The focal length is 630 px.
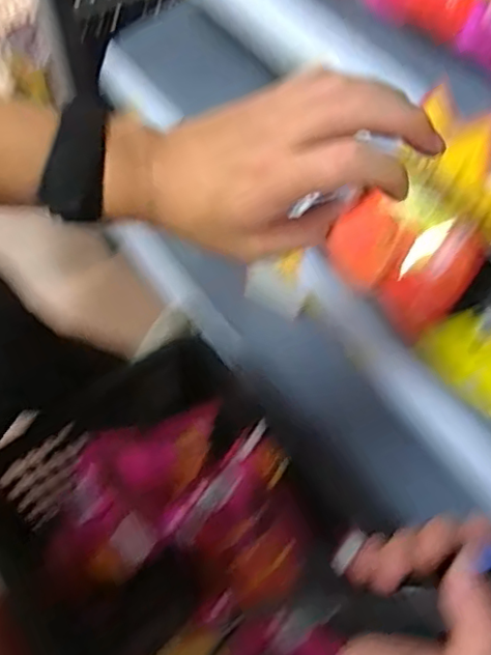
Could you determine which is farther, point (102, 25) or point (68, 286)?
point (68, 286)

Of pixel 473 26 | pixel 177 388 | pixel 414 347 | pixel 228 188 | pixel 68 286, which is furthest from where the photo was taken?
pixel 68 286

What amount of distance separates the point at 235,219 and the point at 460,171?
177mm

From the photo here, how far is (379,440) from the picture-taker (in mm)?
822

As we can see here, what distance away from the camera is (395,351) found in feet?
1.93

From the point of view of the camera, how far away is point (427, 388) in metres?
0.57

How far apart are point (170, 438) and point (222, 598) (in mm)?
202

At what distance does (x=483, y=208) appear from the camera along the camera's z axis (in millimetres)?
397

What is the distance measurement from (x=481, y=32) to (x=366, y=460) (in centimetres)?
58.1

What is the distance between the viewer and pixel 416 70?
0.41 meters

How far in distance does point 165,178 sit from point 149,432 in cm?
57.0

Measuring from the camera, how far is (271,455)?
28.51 inches

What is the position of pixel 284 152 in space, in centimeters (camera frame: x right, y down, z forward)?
(1.8, -8.2, 28.8)

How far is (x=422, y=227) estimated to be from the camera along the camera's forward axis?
57.7cm

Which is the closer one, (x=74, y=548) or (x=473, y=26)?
(x=473, y=26)

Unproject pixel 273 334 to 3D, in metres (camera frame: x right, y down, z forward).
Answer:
(0.041, 0.007, 0.901)

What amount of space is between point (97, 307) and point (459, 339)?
2.485 ft

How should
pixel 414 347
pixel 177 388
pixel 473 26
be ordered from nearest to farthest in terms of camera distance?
pixel 473 26 → pixel 414 347 → pixel 177 388

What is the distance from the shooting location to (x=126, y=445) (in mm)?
836

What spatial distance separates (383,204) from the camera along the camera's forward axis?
23.31 inches

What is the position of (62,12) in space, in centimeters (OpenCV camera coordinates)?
(-26.1, -45.1, 87.1)

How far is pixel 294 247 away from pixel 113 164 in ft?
0.34

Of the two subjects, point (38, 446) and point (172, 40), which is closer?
point (38, 446)
